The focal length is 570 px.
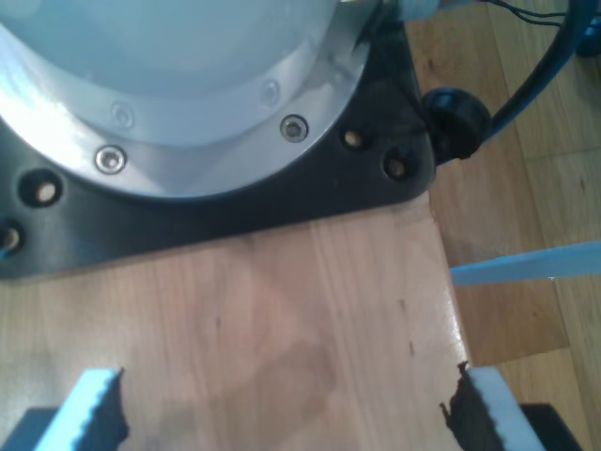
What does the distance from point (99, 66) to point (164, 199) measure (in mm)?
69

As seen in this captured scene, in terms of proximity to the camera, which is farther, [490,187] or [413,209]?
[490,187]

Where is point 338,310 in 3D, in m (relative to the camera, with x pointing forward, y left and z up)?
(0.185, -0.012, -0.026)

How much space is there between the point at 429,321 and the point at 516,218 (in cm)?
98.5

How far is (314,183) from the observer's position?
18.3 cm

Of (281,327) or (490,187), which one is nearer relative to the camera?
(281,327)

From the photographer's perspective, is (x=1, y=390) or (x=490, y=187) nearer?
(x=1, y=390)

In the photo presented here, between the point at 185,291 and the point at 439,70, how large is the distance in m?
1.046

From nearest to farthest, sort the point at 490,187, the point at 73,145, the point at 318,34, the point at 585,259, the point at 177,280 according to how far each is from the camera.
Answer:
1. the point at 318,34
2. the point at 73,145
3. the point at 177,280
4. the point at 585,259
5. the point at 490,187

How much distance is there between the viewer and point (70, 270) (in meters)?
0.174

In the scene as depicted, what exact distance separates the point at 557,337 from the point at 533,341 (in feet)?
0.150

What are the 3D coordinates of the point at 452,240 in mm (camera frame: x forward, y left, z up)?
(1079, -283, -19)

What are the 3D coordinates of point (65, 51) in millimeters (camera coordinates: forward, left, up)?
(92, 38, 29)

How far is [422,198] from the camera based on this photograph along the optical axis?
7.59 inches

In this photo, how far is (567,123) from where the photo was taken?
3.748 ft

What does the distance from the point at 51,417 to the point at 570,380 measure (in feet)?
3.605

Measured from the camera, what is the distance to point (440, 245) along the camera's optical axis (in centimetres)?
19.4

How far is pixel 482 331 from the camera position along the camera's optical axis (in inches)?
40.61

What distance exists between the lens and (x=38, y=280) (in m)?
0.173

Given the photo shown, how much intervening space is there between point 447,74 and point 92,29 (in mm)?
1124

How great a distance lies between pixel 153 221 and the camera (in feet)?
0.541

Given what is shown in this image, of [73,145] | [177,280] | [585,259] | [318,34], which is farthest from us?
[585,259]

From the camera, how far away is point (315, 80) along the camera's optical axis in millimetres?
132
